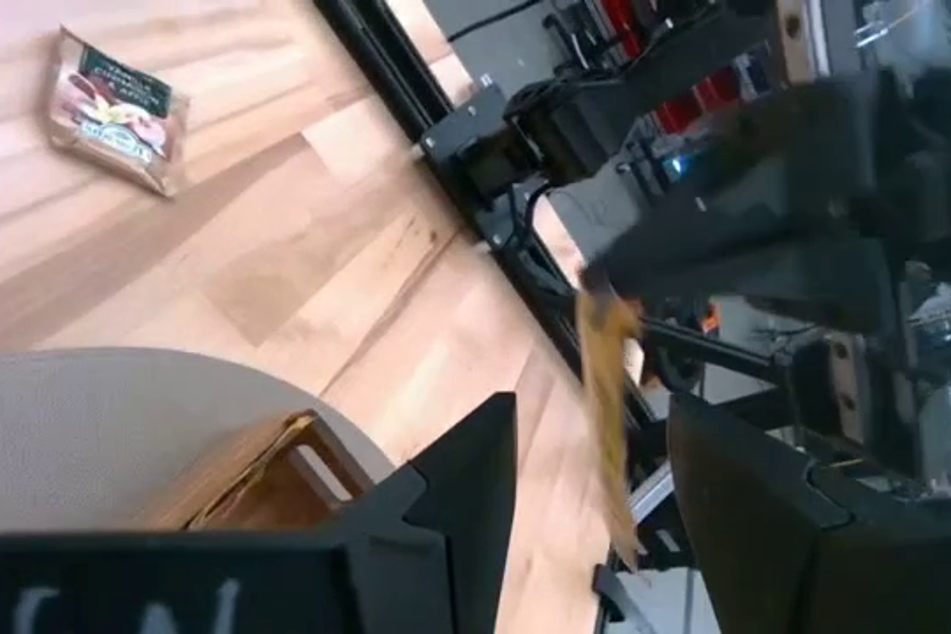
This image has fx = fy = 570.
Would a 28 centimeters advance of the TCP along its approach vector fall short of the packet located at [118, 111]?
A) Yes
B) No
B
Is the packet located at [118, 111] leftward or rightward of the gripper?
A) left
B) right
A
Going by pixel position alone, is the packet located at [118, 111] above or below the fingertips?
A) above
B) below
A
